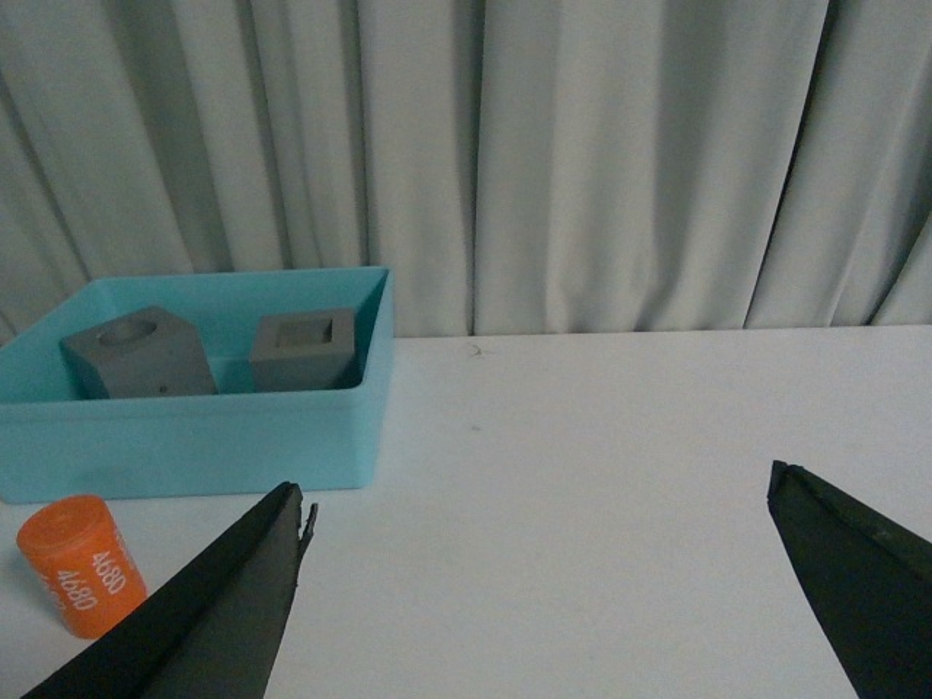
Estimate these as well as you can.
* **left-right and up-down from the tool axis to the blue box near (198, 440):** left 21.0 cm / down 20.2 cm
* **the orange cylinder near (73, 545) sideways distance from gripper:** left 23.4 cm
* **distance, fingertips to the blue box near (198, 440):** 39.5 cm
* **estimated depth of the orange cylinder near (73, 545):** 32.9 cm
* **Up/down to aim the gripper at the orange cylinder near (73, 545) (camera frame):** down
